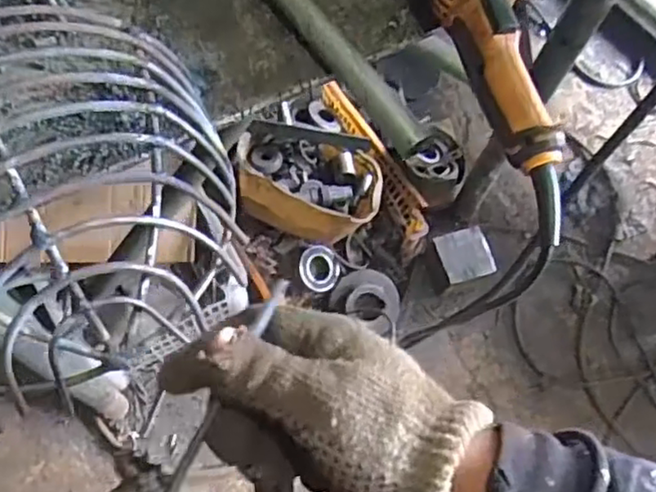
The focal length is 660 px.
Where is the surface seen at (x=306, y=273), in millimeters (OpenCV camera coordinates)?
(-41, 53, 1262)

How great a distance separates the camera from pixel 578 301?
1.36 metres

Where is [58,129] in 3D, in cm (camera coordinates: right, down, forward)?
(-18.4, -7.9, 43.9)

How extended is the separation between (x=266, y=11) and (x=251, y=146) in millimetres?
730

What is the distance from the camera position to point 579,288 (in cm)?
136.8

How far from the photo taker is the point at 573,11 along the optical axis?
31.19 inches

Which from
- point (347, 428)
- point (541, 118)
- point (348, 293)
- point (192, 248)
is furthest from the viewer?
point (348, 293)

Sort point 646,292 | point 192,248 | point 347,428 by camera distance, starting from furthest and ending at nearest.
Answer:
1. point 646,292
2. point 192,248
3. point 347,428

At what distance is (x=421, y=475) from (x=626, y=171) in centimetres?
137.9

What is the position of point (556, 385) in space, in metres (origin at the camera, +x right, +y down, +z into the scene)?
(0.445, 0.271, 1.306)

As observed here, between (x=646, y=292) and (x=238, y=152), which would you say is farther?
(x=646, y=292)

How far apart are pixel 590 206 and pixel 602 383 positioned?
1.225 feet

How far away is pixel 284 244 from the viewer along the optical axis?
4.203ft

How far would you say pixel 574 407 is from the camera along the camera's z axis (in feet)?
4.22

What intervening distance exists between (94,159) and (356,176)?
831 mm

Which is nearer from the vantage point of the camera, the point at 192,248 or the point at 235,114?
the point at 235,114

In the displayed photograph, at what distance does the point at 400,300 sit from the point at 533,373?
0.29 metres

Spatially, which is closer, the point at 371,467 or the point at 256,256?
the point at 371,467

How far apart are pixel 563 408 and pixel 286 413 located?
114.4cm

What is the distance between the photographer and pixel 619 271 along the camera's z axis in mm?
1389

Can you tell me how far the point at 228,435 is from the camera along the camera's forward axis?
280mm

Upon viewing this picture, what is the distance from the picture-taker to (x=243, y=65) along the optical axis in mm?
474

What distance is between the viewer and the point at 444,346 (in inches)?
52.21
